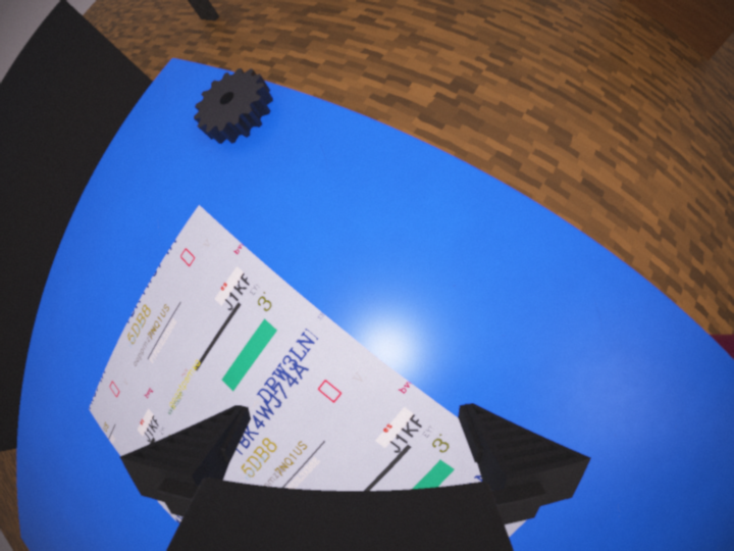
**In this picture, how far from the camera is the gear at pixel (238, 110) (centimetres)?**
19.3 centimeters.

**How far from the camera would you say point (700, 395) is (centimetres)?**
13.6 centimeters.

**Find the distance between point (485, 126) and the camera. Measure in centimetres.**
98.0 centimeters.

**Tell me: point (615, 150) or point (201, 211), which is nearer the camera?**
Point (201, 211).

